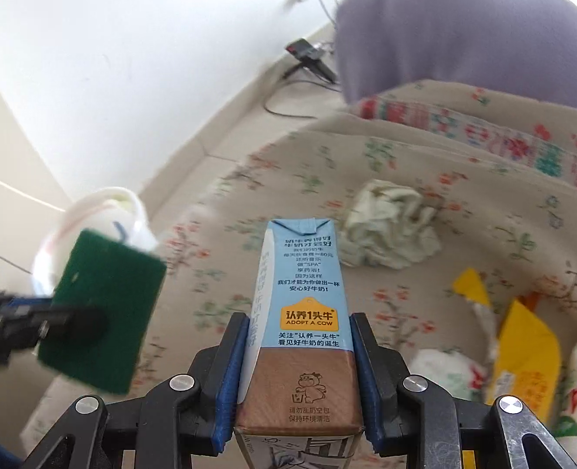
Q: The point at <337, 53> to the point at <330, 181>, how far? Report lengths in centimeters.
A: around 13.3 cm
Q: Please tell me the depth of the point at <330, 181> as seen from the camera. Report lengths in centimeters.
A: around 28.2 cm
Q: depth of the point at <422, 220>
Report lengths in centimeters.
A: around 19.2 cm
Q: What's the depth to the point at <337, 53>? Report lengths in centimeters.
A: around 23.7 cm
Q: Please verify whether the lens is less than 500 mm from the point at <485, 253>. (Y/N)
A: Y
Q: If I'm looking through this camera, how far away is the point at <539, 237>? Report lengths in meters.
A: around 0.142 m
